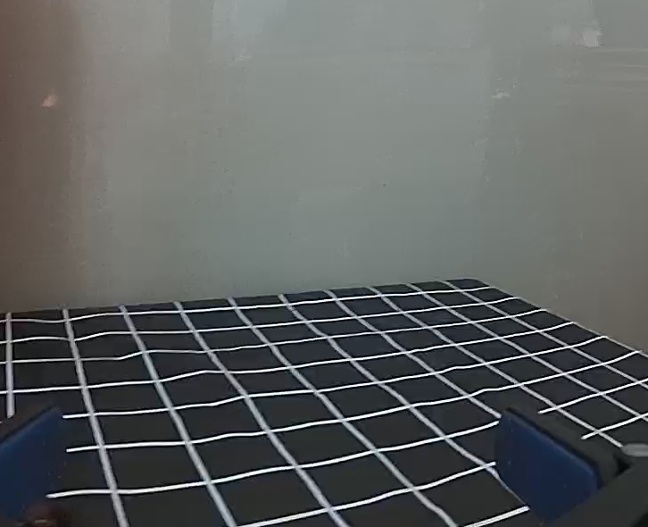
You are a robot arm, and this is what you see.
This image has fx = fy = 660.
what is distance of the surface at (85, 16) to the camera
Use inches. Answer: Close to 18.4 in.
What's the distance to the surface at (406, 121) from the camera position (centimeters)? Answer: It's 61.8 cm away.
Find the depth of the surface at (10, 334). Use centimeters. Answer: The surface at (10, 334) sits about 42.9 cm away.
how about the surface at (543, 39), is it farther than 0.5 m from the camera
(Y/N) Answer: Y
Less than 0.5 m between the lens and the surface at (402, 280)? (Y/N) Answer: N
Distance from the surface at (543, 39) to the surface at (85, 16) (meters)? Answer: ~0.478 m
